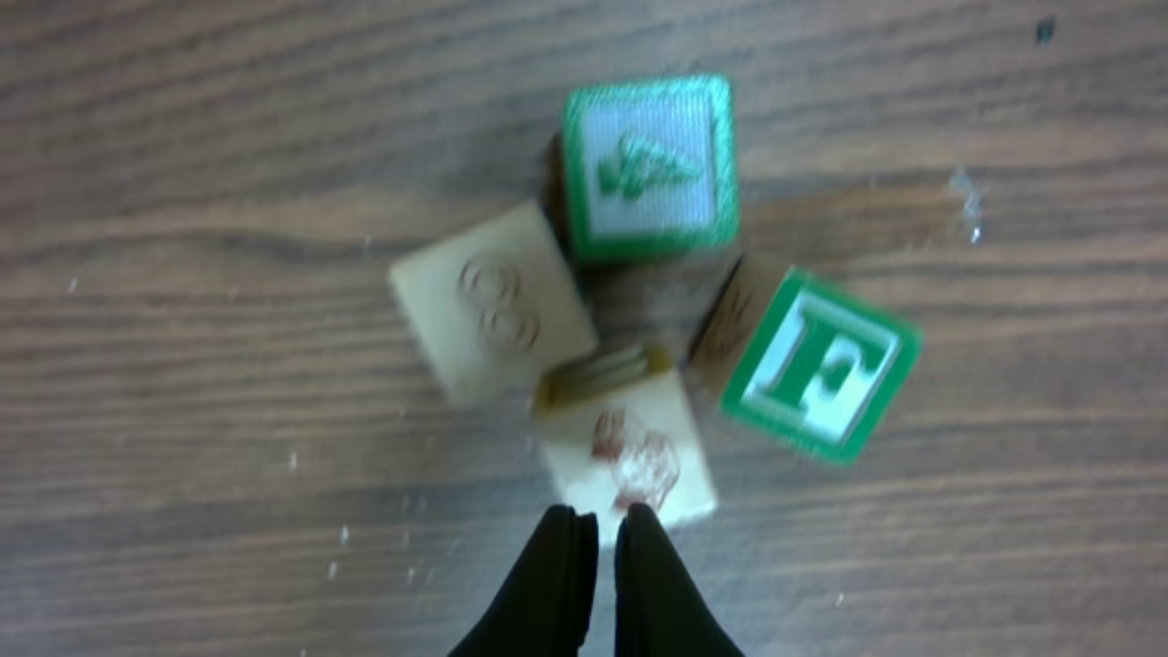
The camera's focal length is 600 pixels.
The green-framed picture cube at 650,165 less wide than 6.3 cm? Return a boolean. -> true
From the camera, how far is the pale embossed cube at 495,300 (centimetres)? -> about 10.8 cm
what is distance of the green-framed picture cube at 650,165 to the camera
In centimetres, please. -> about 10.4 cm
